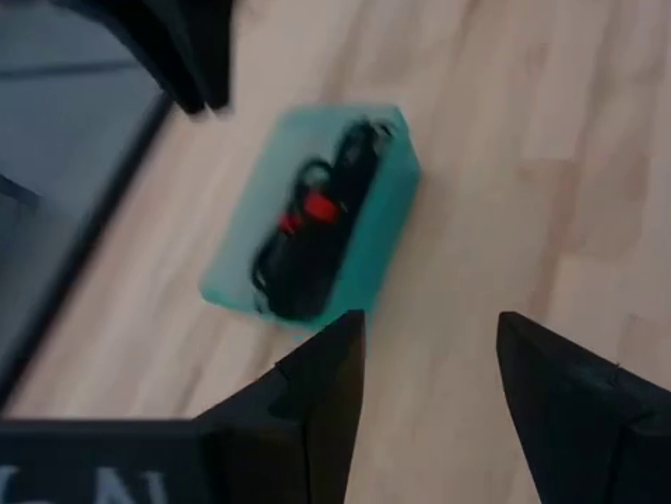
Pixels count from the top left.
Question: Is the tray at <382, 230> on the gripper's right or left side?
(1) right
(2) left
Answer: (2)

Question: If the gripper moves 20 centimeters in the direction it points, is it still short of the tray at <382, 230>, or not?
(1) No
(2) Yes
Answer: (2)

